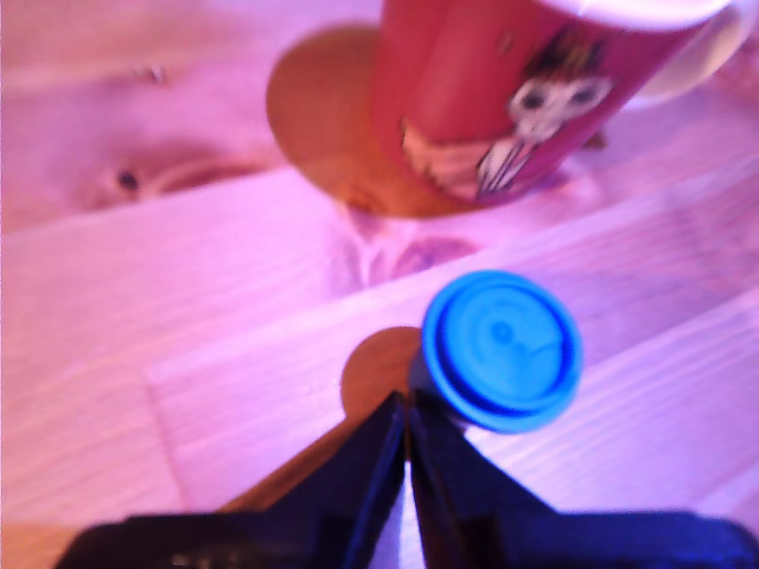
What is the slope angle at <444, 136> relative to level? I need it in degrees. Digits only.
83
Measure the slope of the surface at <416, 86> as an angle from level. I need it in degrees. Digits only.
81
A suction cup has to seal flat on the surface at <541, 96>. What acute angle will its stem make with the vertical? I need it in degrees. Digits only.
84
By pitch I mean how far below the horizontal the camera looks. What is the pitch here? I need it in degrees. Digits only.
62
